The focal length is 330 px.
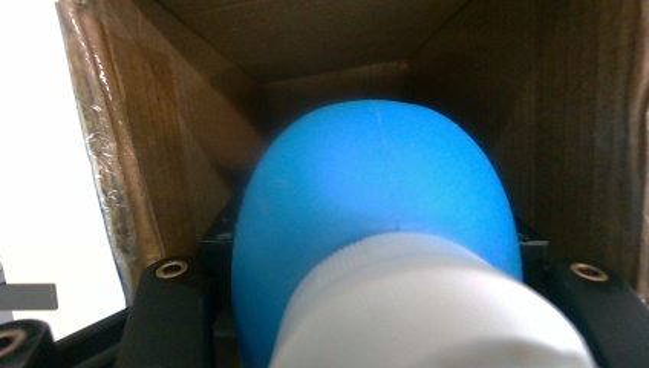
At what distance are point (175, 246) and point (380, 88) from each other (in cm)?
16.5

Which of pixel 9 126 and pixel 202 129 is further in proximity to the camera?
pixel 9 126

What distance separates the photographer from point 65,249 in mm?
248

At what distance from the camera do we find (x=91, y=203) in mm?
241

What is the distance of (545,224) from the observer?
0.081 meters

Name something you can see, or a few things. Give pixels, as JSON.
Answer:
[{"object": "blue bottle", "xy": [375, 200]}, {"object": "white cap", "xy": [427, 305]}]

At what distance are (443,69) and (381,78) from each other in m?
0.063

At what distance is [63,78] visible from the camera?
231 mm

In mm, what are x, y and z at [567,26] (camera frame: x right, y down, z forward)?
(53, -35, 72)

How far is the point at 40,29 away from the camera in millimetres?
227

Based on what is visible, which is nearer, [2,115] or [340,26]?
[340,26]

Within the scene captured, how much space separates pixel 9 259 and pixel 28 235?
0.026 metres

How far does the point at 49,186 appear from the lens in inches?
9.54

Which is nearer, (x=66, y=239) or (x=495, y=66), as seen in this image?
(x=495, y=66)

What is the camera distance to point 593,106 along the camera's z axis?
0.068 m

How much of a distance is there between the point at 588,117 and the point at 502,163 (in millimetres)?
35

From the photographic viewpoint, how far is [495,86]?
0.337ft

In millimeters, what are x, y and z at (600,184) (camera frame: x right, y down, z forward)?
(57, 0, 69)
